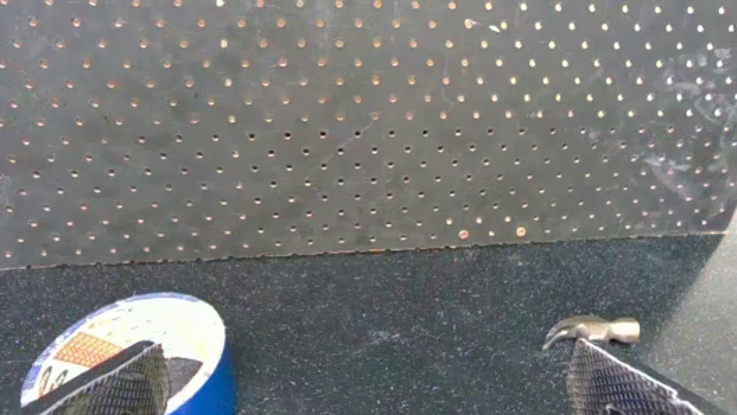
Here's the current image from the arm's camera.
The range from the camera to the spot at pixel (80, 151) is 32.7 centimeters.
Measured from the camera, the spot at pixel (551, 396) is 26.7 centimeters away.
From the spot at pixel (583, 191) to the spot at pixel (551, 396) it is 18.7 centimeters.
The distance from the camera to the spot at pixel (141, 105) is 31.7 centimeters.
Comparing the spot at pixel (348, 0) and the spot at pixel (59, 276), the more distant object is the spot at pixel (59, 276).
